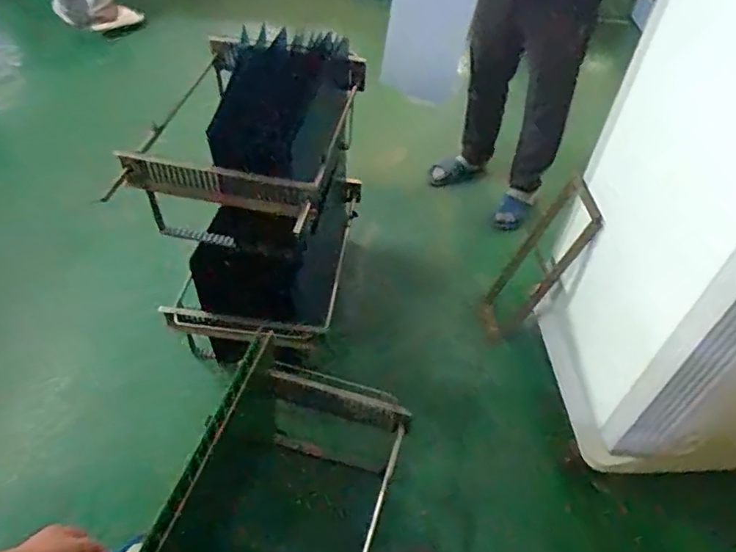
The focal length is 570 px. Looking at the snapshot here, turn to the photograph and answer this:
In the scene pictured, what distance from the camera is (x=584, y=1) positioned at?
1.899m

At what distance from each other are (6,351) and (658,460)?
1741 mm

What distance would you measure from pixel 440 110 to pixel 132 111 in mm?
1313

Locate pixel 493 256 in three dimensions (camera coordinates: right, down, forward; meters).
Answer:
(0.445, -0.069, 2.038)

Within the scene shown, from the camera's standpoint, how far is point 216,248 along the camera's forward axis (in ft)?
4.561

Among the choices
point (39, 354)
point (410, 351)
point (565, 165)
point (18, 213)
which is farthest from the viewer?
point (565, 165)

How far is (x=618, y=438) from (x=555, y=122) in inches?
49.44

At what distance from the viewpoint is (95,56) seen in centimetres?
110.0

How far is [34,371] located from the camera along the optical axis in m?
1.559

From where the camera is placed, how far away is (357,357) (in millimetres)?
1859

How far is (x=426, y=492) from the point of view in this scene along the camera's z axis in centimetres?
164.9

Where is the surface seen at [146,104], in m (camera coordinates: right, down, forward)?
(-0.502, -0.388, 1.302)

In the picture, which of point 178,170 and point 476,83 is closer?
point 178,170

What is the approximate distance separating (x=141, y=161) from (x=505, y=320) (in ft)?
3.575

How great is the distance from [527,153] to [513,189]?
0.145m

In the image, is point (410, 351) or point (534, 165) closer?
point (410, 351)

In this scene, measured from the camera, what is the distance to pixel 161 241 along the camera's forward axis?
1.406 m

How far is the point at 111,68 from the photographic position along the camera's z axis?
3.772ft

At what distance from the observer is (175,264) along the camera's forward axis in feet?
4.721

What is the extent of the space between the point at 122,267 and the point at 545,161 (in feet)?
5.096

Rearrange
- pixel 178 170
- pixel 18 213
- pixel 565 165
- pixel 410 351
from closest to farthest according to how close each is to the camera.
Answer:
pixel 178 170
pixel 18 213
pixel 410 351
pixel 565 165

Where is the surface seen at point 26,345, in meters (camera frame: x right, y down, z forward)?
(-0.938, 0.190, 1.576)

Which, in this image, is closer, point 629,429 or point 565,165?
point 629,429
